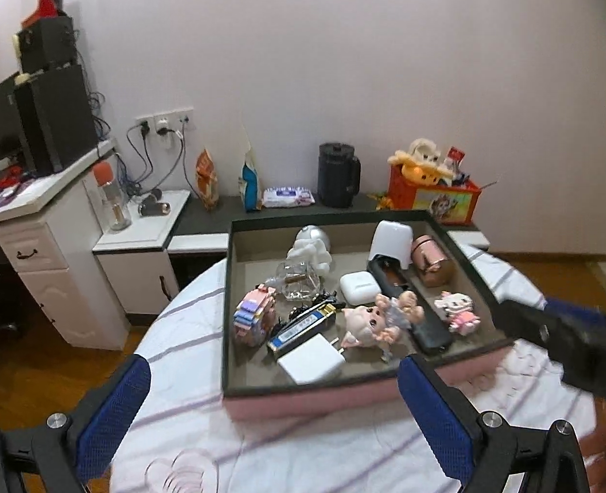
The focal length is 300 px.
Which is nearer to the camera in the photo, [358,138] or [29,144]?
[29,144]

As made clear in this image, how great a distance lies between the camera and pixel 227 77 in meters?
0.950

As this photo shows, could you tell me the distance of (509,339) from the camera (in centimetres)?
23.1

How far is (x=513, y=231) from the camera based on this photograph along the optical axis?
1.421m

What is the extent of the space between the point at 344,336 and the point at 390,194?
1005 mm

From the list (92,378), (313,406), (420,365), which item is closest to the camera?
(420,365)

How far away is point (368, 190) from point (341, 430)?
113.7 centimetres

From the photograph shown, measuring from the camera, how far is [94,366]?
961 millimetres

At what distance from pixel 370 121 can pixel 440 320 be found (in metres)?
0.973

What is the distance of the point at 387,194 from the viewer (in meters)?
1.228

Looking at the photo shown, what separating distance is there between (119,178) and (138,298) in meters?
0.516

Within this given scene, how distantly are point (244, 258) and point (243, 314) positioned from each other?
14.0 centimetres

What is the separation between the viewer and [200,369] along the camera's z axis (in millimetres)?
263

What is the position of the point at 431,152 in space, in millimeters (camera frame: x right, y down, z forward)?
(446, -327, 933)

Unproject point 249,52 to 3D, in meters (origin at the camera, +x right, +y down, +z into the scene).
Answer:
(-0.169, -0.700, 0.904)

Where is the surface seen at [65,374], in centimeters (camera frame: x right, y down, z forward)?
(-101.3, 53.7, 90.2)

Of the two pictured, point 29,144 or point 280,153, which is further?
point 280,153

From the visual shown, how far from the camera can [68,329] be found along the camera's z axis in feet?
3.031

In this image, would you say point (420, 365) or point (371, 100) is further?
point (371, 100)

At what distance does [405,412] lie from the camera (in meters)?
0.233

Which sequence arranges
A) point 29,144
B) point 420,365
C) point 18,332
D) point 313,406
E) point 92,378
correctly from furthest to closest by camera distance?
point 18,332, point 92,378, point 29,144, point 313,406, point 420,365

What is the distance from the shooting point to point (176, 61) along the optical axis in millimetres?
883

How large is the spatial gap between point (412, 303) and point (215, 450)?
0.715ft
